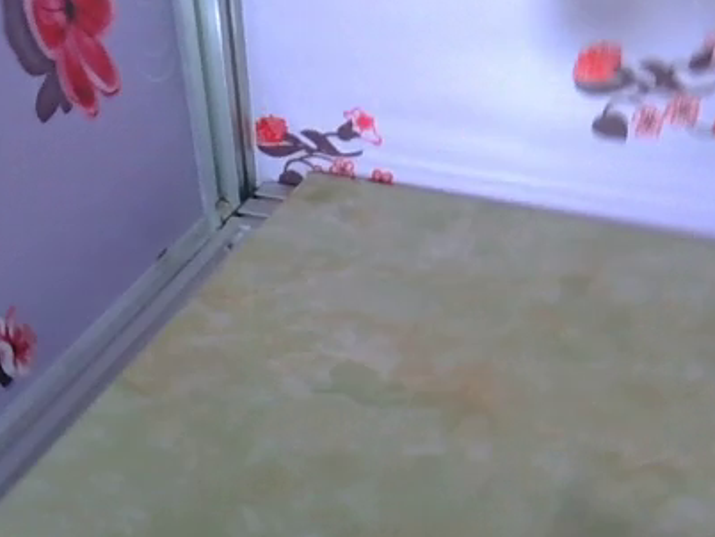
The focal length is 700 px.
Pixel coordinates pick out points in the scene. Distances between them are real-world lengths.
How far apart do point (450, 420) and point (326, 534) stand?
0.086 metres

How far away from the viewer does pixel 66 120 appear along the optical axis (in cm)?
41.0

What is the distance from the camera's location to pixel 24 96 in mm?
379

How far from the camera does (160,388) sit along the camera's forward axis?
0.350 metres

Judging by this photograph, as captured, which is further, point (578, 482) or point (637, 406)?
point (637, 406)

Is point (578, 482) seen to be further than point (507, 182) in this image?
No

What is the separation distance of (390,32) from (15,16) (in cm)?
22.8

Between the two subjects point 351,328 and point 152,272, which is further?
point 152,272

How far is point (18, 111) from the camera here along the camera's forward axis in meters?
0.376

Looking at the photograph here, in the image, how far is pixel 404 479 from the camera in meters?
0.300

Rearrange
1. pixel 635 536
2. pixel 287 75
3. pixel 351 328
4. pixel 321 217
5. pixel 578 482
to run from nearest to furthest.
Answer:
pixel 635 536 → pixel 578 482 → pixel 351 328 → pixel 321 217 → pixel 287 75

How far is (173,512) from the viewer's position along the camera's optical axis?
28.7cm

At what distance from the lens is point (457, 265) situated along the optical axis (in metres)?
0.443

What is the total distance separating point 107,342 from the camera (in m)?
0.440

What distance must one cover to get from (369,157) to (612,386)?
0.269 m

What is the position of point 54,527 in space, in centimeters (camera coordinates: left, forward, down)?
(12.2, 28.1, 10.4)

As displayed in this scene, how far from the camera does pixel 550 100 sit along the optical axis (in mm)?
471

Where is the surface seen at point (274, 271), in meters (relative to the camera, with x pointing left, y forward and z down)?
(0.050, 0.438, 0.002)

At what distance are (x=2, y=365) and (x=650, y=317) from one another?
1.198 feet

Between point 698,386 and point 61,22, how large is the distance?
1.278 feet

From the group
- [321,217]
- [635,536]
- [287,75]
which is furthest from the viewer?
[287,75]

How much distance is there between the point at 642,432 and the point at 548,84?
24.8 cm

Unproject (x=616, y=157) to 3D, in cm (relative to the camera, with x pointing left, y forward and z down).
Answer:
(-17.8, 47.4, -7.6)
